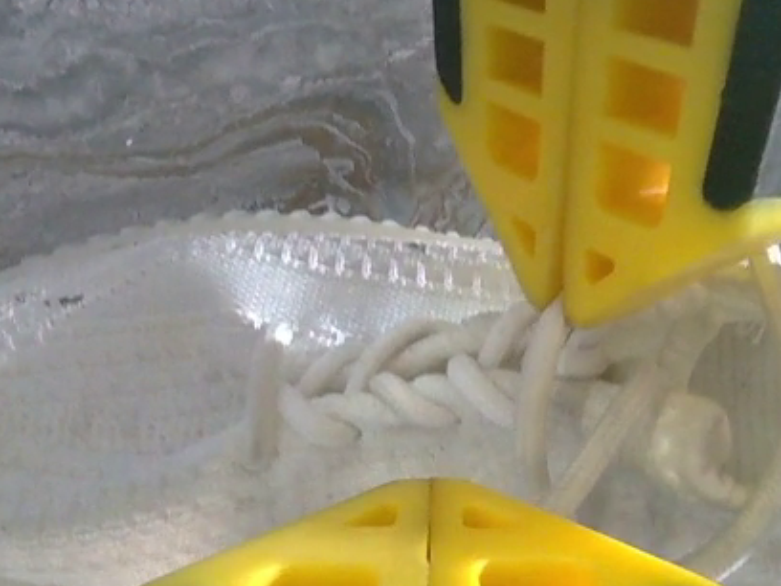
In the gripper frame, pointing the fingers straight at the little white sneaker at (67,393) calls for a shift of 7.8 centimetres left and 2.8 centimetres down.
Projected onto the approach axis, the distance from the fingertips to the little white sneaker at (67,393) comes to 6.2 centimetres.
